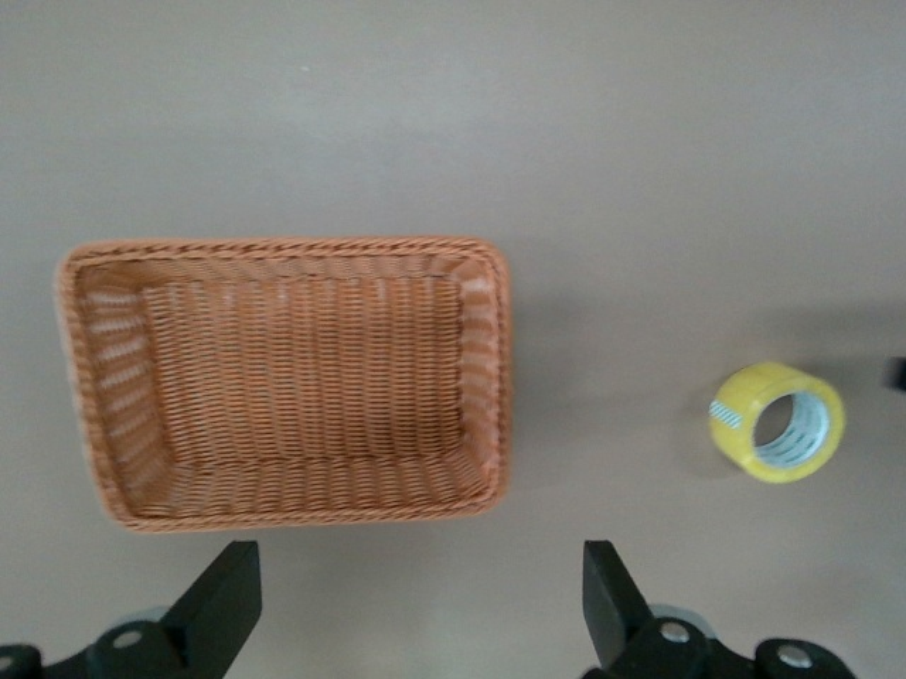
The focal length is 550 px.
Q1. Give the 3D distance separating the brown basket @ (283,382) and the tape @ (777,423).
A1. 49.7 cm

Q2. Compute the real length of the brown basket.
A2. 34.3 cm

Q3. Determine the physical width of the brown basket.
A3. 24.1 cm

